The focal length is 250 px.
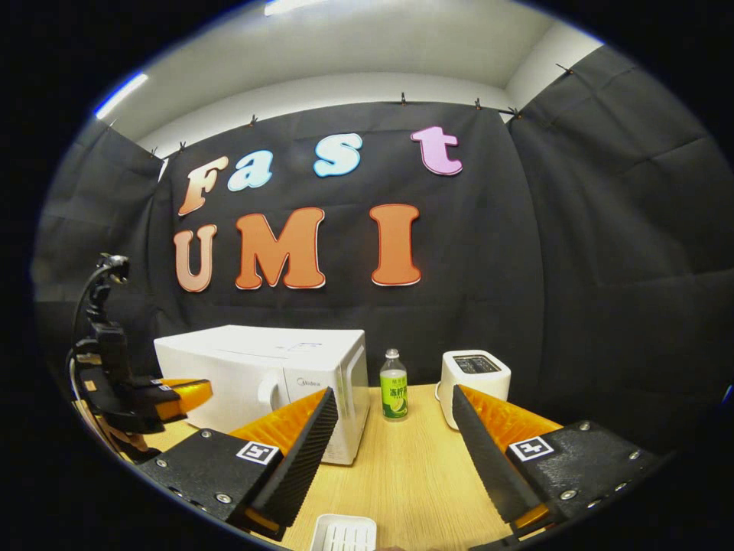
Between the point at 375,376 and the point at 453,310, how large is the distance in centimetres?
34.5

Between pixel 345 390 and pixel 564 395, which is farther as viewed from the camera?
pixel 564 395

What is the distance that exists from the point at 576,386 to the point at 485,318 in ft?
1.454

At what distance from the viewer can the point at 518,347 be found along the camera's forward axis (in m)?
0.662

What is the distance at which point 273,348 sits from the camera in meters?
0.380

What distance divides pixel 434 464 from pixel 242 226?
0.947m

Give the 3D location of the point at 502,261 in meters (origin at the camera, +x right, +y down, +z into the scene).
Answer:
(0.437, -0.055, 0.696)

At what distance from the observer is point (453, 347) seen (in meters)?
0.698

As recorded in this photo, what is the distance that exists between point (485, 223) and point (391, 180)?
352 millimetres

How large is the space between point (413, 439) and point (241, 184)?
1075mm

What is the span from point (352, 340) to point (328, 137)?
2.730 feet

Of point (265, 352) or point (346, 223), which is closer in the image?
point (265, 352)

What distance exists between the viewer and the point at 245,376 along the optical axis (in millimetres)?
300

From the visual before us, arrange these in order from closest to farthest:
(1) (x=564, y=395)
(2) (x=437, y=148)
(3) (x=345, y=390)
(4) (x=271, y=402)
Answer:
(4) (x=271, y=402), (3) (x=345, y=390), (1) (x=564, y=395), (2) (x=437, y=148)

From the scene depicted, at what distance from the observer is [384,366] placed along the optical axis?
0.500 metres

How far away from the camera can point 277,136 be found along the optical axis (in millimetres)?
822

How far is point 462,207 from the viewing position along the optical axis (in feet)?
2.372

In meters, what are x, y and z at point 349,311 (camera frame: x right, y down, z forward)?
(-0.056, 0.126, 0.737)

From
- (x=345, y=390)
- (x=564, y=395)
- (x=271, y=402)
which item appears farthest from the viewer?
(x=564, y=395)

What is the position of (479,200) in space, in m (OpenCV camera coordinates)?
(0.373, -0.292, 0.723)

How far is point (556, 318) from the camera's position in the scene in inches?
23.82

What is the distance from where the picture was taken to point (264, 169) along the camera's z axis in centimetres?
80.7

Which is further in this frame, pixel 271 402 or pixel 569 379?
pixel 569 379
